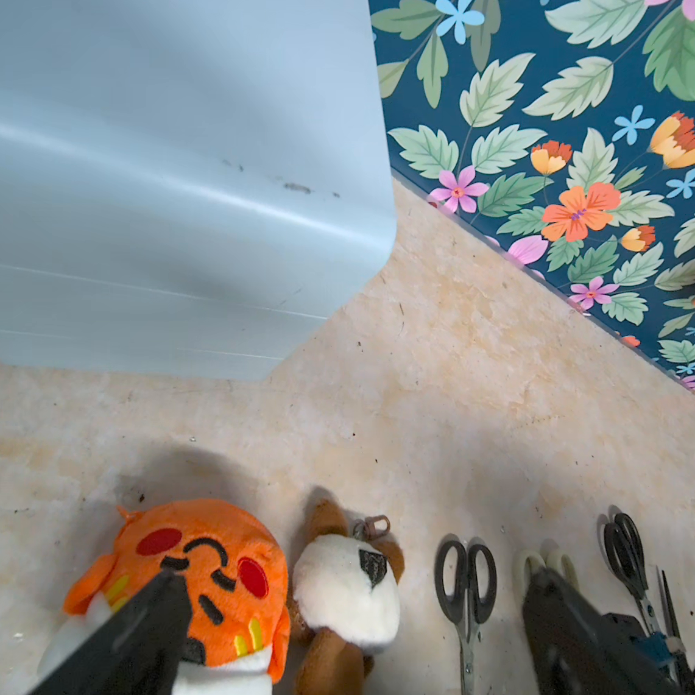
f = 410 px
Input: Q: how far are the fingertips from the orange plush at pixel (202, 539), in millimetres?
Output: 121
Input: lateral offset of the brown-and-white plush dog at pixel (344, 597) from the gripper fingers, in millimetres?
Output: 11 to the left
Input: Determine if the end effector, advanced 190 millimetres along its pointing direction, would still be short of the brown-and-white plush dog at pixel (344, 597). (Y/N)
Output: N
